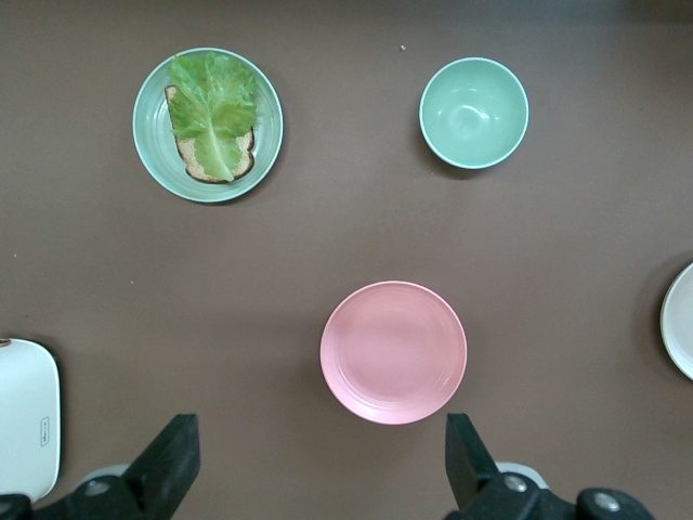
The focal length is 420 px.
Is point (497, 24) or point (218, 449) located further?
point (218, 449)

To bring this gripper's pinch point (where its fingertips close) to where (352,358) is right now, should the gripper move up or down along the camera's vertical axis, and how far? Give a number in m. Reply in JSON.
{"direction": "down", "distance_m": 0.069}

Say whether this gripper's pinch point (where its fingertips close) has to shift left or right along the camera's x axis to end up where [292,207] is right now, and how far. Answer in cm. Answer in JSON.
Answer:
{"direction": "left", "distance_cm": 6.8}

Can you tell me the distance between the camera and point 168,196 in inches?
22.98

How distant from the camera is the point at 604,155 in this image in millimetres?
567

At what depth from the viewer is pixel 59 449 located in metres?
0.599

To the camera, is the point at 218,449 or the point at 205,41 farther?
the point at 218,449

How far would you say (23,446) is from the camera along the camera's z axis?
0.532m

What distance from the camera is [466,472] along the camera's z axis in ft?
0.395

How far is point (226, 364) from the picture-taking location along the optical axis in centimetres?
59.9

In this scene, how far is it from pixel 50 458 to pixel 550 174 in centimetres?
80.0

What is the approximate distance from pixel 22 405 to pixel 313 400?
370 millimetres

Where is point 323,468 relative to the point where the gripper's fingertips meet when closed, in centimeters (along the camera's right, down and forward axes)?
(-2.8, 23.4, 44.3)

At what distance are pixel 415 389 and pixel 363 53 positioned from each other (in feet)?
1.534

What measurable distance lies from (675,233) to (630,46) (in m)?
0.260

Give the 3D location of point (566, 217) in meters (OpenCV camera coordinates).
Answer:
(0.298, -0.065, 0.574)

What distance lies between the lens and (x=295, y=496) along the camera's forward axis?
24.03 inches

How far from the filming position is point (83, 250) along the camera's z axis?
0.592 metres

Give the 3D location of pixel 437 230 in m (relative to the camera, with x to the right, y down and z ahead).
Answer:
(0.121, -0.048, 0.579)

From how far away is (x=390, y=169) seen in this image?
0.574m

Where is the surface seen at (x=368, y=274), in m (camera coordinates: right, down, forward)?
(0.026, 0.014, 0.586)

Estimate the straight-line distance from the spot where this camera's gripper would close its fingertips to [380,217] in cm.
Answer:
43.8

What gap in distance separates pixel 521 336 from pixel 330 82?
0.438 m

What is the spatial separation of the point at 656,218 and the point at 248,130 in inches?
22.43
